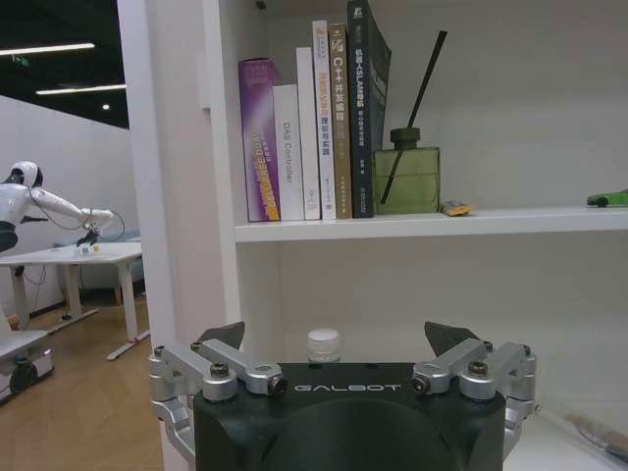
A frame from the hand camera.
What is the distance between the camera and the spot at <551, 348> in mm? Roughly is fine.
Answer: 658 mm
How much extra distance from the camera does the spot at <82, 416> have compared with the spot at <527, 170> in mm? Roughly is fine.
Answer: 1372 mm
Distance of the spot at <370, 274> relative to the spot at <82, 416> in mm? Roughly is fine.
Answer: 2051 mm
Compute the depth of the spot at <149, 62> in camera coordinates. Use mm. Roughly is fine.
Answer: 665 mm
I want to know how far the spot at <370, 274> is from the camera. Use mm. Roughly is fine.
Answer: 673 mm
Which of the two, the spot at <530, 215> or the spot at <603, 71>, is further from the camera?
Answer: the spot at <603, 71>
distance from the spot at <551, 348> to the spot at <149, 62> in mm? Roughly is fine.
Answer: 855 mm
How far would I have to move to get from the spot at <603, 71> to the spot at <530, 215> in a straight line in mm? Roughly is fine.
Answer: 352 mm
